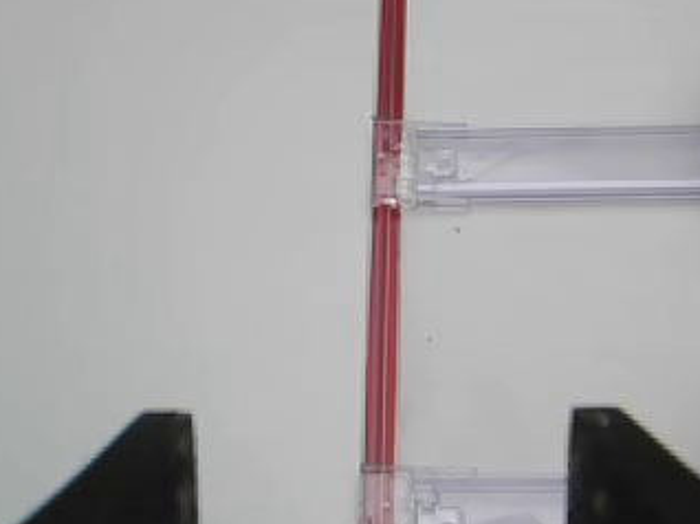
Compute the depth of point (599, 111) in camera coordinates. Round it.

0.42m.

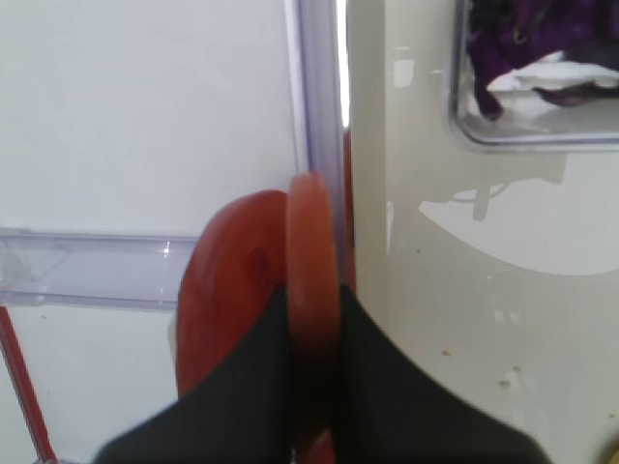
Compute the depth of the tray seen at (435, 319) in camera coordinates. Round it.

0.18m.

